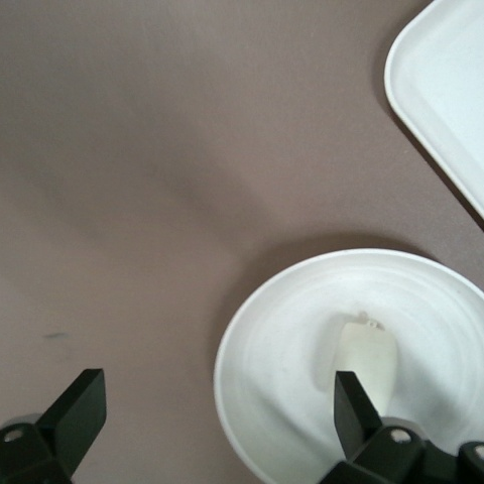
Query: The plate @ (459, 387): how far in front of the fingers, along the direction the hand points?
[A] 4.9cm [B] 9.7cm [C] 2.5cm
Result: [B]
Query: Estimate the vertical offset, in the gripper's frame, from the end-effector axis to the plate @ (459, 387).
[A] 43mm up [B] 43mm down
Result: [B]
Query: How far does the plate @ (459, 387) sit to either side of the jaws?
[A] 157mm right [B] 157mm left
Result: [A]
